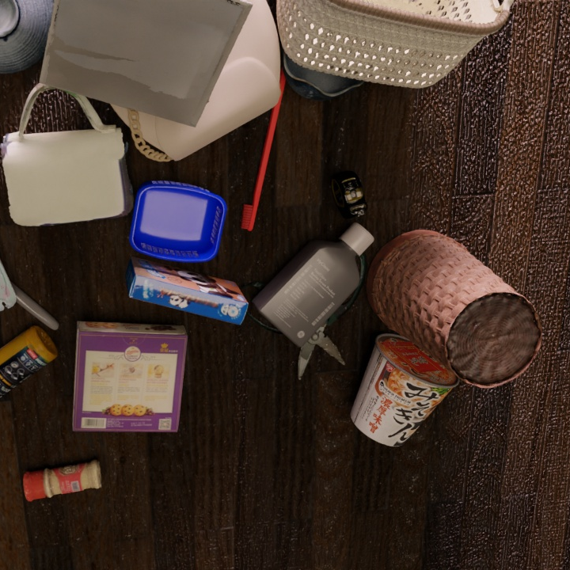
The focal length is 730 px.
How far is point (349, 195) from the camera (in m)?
0.928
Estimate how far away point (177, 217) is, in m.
0.898
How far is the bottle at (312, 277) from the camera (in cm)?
97.2
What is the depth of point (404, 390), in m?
0.964
